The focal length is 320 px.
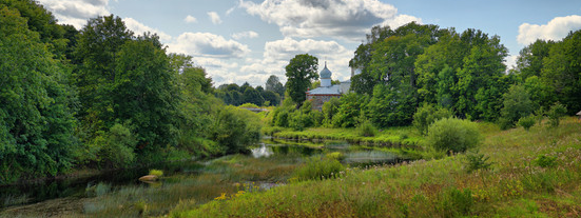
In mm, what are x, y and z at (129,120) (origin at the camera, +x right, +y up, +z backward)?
(-12343, -894, -25089)

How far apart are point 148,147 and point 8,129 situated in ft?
40.6

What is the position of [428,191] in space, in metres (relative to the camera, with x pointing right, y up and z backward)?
(3.45, -2.05, -7.82)

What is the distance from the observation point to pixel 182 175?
21.2 metres

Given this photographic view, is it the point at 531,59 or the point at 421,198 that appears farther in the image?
the point at 531,59

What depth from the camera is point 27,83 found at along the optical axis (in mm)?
16472

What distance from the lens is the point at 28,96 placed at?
1650cm

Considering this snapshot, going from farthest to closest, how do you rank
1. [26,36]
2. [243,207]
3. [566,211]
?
[26,36]
[243,207]
[566,211]

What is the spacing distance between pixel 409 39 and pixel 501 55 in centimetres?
1493

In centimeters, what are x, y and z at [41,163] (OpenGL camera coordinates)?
(-1385, -306, -1843)

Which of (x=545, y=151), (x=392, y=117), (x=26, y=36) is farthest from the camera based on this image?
(x=392, y=117)

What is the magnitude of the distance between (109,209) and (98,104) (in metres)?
14.7

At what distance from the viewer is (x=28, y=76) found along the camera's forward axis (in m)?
16.6

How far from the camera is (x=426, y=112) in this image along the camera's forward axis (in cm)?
3977

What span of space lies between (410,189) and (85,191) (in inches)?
627

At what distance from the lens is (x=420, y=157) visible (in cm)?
2617

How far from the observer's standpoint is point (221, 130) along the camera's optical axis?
37.2 meters

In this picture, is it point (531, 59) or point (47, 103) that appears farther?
point (531, 59)

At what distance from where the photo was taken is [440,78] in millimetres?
47816

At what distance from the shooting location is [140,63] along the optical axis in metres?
26.2

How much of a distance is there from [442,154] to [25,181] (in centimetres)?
2469

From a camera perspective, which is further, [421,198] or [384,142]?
[384,142]

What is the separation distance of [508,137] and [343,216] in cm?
2801
